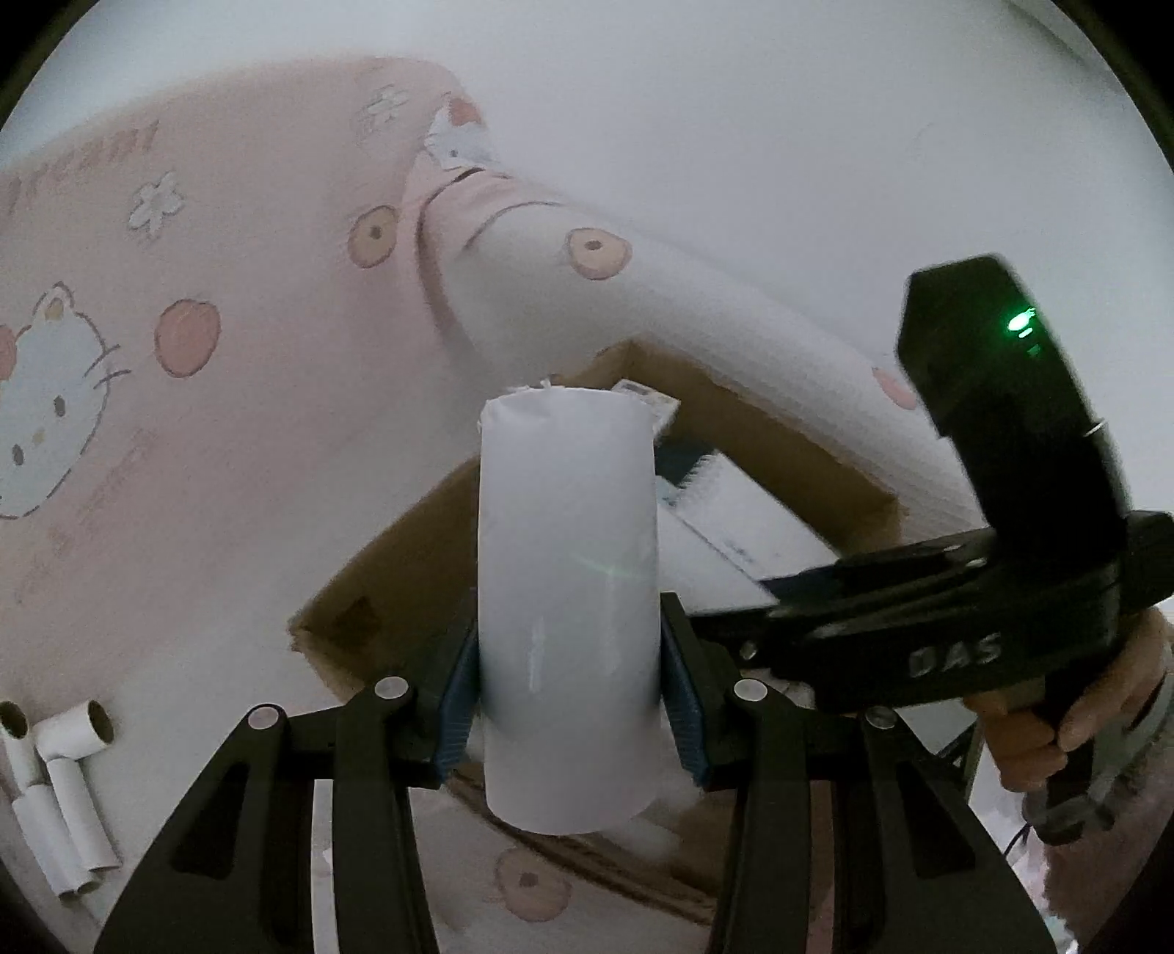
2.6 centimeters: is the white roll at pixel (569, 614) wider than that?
yes
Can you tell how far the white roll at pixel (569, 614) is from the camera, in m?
about 0.095 meters
